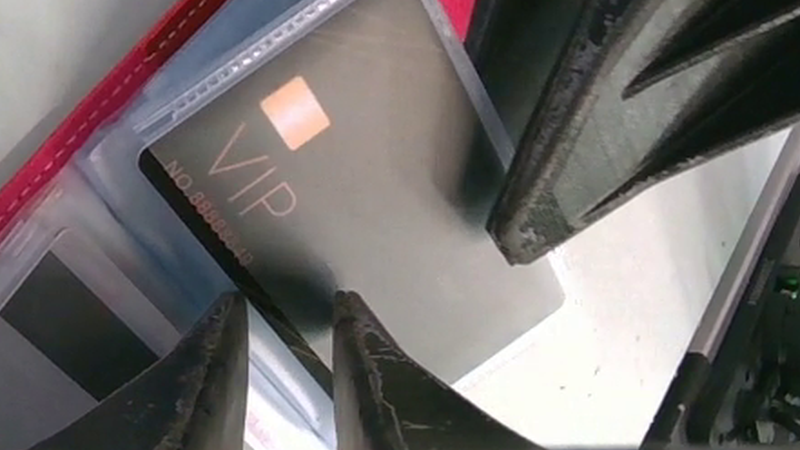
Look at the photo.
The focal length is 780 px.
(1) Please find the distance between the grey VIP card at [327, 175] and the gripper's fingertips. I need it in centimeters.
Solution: 2.9 cm
